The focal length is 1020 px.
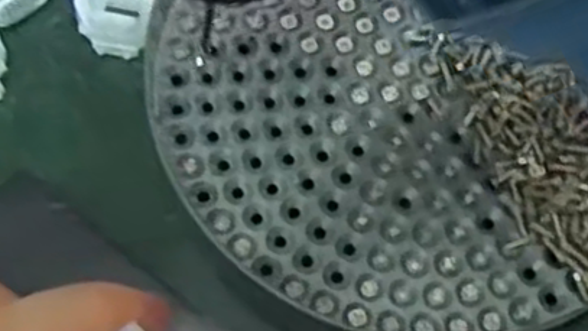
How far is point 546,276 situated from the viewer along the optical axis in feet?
0.685

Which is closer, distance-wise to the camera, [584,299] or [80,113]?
[584,299]

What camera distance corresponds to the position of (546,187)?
0.212 m

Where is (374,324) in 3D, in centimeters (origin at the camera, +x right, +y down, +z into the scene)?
(1.6, 3.1, 20.2)

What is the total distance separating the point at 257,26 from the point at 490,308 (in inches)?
3.09

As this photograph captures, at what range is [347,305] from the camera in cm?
20.3

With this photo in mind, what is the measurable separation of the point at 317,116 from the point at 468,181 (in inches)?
1.37

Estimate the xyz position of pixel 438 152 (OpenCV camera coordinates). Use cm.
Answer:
(3.1, -0.3, 21.7)

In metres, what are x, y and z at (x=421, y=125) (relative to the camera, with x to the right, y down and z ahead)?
(0.027, -0.009, 0.219)

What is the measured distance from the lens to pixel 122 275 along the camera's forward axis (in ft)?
0.648

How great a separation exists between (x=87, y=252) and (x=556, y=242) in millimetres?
94

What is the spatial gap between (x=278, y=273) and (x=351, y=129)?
35 mm

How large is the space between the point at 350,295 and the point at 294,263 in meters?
0.013

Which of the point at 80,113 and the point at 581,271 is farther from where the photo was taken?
the point at 80,113

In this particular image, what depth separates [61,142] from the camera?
0.224 meters

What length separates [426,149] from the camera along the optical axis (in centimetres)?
21.7

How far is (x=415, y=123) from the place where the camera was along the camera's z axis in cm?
21.9

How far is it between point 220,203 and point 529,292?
65 millimetres

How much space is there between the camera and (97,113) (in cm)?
22.7

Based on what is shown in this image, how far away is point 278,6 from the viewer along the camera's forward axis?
0.747 ft
